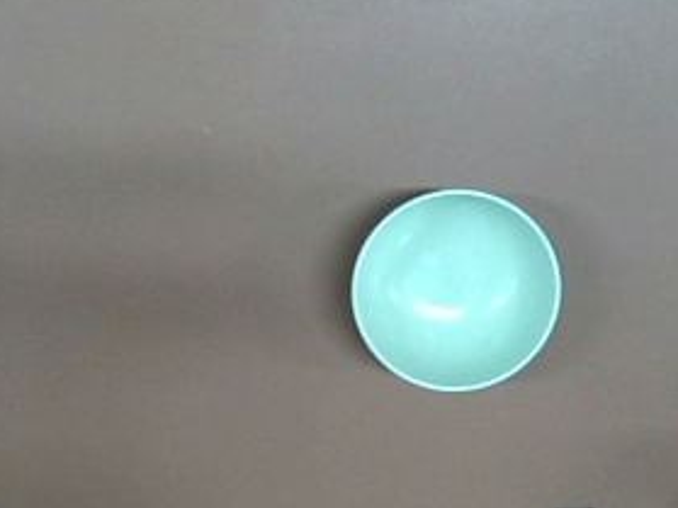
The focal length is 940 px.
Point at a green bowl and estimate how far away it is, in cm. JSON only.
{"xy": [458, 280], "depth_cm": 64.7}
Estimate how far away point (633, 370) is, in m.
0.666
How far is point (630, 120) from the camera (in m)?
0.637
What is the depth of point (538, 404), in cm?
67.1
